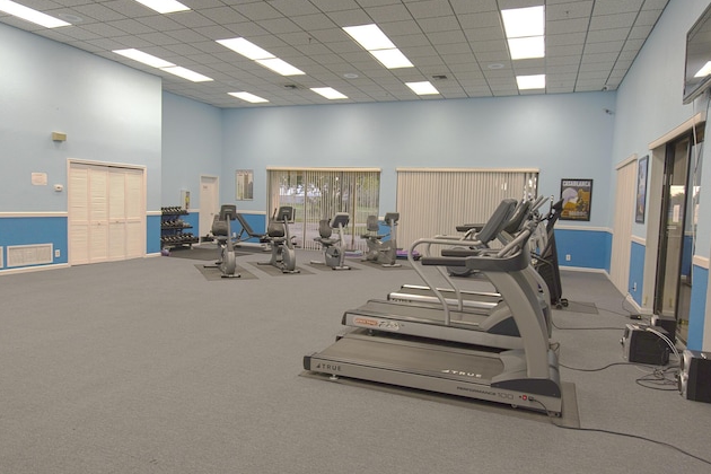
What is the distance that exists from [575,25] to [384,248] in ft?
18.1

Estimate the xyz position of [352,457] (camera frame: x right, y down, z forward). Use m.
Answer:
(-0.01, 1.17, 2.55)

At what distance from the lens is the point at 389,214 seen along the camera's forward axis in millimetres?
10396

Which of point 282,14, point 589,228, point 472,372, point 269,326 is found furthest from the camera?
point 589,228

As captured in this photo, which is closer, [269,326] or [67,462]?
[67,462]

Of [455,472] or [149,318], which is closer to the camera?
[455,472]

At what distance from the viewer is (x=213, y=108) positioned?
1342cm

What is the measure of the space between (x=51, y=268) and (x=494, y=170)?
926 cm

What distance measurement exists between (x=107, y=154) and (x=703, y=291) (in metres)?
9.63

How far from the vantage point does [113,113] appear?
30.9ft

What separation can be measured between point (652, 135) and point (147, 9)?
7095 millimetres

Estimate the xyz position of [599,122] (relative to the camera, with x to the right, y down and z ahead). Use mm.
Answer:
(5301, -2485, 10375)

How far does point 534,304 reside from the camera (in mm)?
3271

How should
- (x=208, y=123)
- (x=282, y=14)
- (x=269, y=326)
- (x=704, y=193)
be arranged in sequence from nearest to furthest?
1. (x=704, y=193)
2. (x=269, y=326)
3. (x=282, y=14)
4. (x=208, y=123)

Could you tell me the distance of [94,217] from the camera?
9238 mm

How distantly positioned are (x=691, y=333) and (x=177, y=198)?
1118 centimetres

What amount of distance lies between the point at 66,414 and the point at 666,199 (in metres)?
6.61

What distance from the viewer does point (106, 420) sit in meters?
2.88

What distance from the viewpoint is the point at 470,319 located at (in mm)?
4565

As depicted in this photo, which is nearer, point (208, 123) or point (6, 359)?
point (6, 359)

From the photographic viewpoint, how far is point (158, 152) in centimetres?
1060

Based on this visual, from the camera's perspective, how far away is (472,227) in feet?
19.6

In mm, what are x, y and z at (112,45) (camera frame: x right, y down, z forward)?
(-4275, -3363, 8428)
